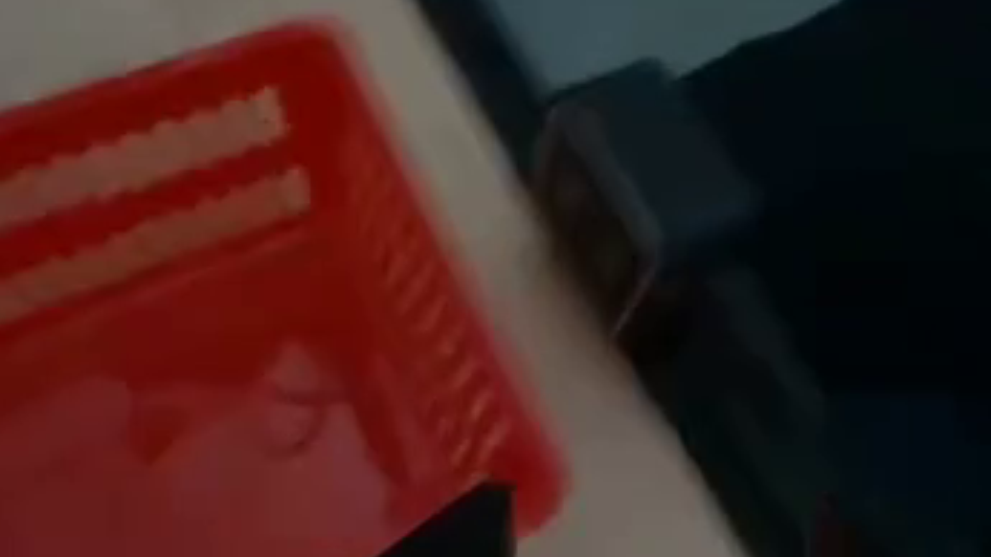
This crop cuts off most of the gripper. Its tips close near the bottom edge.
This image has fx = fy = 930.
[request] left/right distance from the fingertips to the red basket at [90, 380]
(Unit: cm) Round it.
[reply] left: 13cm
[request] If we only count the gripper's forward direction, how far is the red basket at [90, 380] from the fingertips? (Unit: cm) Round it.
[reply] roughly 10cm
